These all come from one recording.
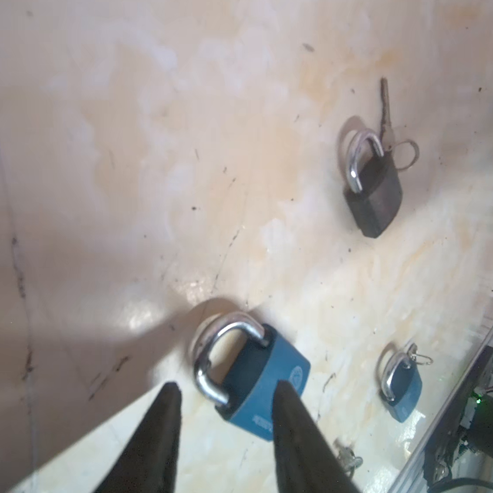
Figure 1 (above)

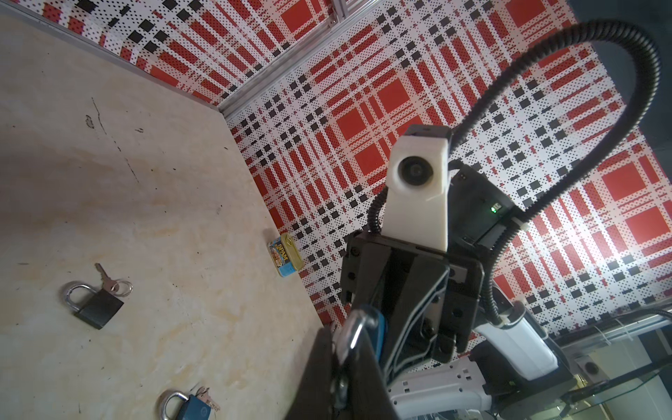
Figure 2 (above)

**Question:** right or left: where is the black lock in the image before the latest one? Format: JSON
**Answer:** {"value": "right"}

